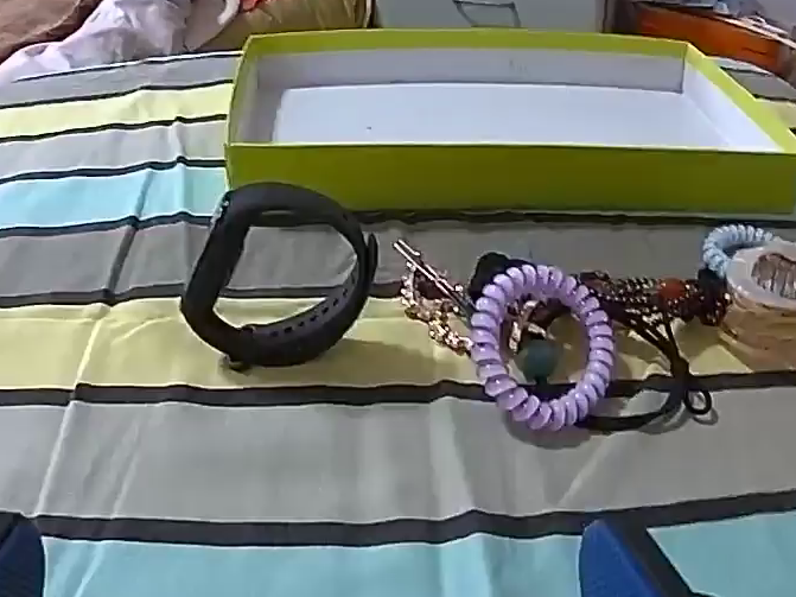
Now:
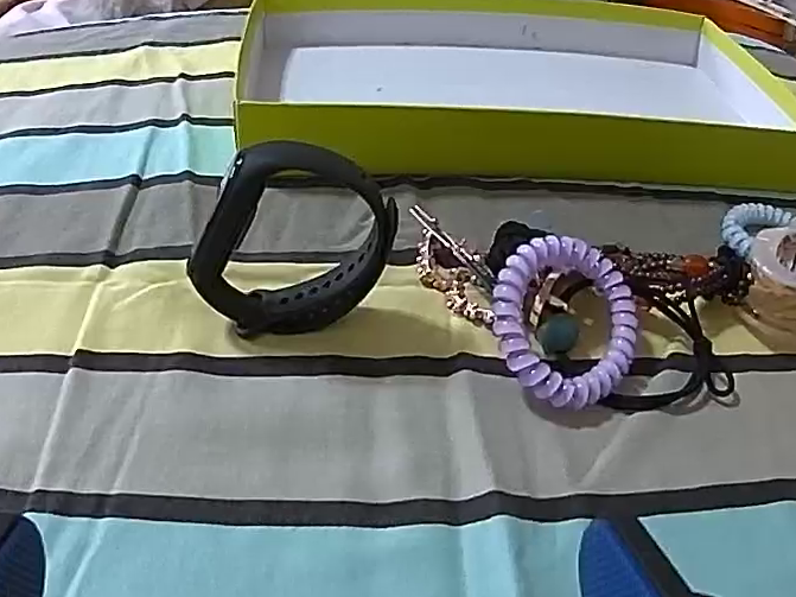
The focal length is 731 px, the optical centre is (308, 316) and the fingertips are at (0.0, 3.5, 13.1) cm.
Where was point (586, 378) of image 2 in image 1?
[563, 401]
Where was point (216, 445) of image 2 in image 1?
[210, 471]
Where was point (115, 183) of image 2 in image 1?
[114, 224]
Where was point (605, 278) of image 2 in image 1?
[582, 304]
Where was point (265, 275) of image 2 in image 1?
[256, 310]
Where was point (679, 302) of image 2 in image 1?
[656, 324]
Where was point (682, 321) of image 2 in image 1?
[660, 343]
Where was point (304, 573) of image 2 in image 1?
[294, 591]
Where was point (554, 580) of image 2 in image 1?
[532, 595]
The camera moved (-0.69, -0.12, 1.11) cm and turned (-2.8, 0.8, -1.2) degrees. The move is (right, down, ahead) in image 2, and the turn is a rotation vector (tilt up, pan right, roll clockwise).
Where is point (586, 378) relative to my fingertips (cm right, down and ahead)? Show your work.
Same point in image 1: (563, 401)
Lens distortion: small
Without the rotation = (563, 401) rotated by (2.8, -0.8, 1.2) degrees = (549, 370)
Disparity in x = 549 - 586 = -37 px
Pixels from centre = 549 - 308 = 241 px
Depth = (focal length × move right - pixels from centre × move ahead) / disparity = (731 × (-0.69) - 241 × 1.11) / (-37) = (-504.39 - 267.51) / (-37) = -771.9 / (-37) = 20.9 cm
Right of the camera ≈ 8.4 cm
Down from the camera ≈ 1.8 cm
From the fingertips = (right, down, depth) - fingertips = (8.4, 1.8, 20.9) - (0.0, 3.5, 13.1) = (8.4, -1.7, 7.8) cm
Is that point where the fingertips would close? no
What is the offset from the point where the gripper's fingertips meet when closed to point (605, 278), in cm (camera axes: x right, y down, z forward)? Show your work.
Same point in image 1: (582, 304)
Lens distortion: too large to triangulate
Depth by eye ≈ 21.8 cm
Right of the camera ≈ 9.4 cm
Down from the camera ≈ -1.2 cm
From the fingertips = (right, down, depth) - fingertips = (9.4, -1.2, 21.8) - (0.0, 3.5, 13.1) = (9.4, -4.7, 8.7) cm
Is that point where the fingertips would close? no
